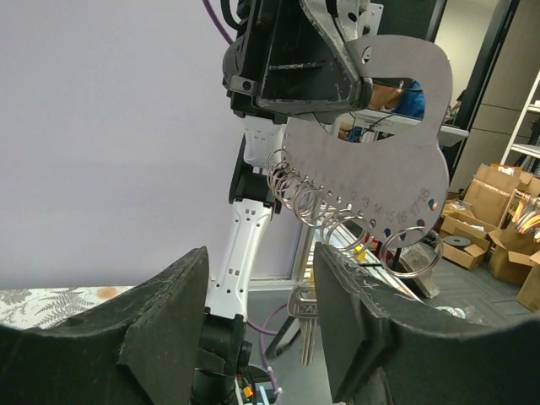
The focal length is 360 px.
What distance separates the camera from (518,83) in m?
3.682

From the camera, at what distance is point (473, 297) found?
2.591 m

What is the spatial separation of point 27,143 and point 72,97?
0.115 meters

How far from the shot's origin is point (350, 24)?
8.49 inches

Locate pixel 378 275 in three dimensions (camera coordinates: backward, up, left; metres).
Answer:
(-0.971, -0.195, -0.289)

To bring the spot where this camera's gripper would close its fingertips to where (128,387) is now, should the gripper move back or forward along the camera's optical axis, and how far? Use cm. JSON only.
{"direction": "back", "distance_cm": 8.8}

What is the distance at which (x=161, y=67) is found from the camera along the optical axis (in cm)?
63.8

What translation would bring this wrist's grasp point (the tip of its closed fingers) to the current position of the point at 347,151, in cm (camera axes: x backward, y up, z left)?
(-2.8, 4.5, -4.2)

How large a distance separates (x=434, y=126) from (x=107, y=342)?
12.3 cm

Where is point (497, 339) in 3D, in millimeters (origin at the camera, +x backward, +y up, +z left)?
(-35, -13, -22)

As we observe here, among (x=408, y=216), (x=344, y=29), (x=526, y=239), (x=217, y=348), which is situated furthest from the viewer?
(x=526, y=239)

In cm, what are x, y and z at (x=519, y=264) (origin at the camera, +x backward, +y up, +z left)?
(-285.0, -48.9, -196.1)

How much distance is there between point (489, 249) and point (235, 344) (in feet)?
10.775

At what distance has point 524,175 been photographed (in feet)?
10.819

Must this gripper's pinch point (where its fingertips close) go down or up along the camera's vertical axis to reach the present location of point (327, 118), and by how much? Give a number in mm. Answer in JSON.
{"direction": "up", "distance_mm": 69}

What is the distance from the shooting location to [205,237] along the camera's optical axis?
0.794m

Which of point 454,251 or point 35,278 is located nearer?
point 35,278

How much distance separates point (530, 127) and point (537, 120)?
0.302 ft

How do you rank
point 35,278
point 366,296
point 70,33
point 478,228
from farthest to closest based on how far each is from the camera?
point 478,228 > point 35,278 > point 70,33 > point 366,296

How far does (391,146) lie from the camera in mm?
148

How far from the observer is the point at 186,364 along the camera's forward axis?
10.2cm

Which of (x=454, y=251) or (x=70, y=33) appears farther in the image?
(x=454, y=251)

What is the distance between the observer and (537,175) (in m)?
3.516

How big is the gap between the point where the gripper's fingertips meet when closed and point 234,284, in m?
0.377

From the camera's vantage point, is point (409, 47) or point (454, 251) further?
point (454, 251)

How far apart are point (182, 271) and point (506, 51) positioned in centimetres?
462.3

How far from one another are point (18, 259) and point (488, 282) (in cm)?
310.8
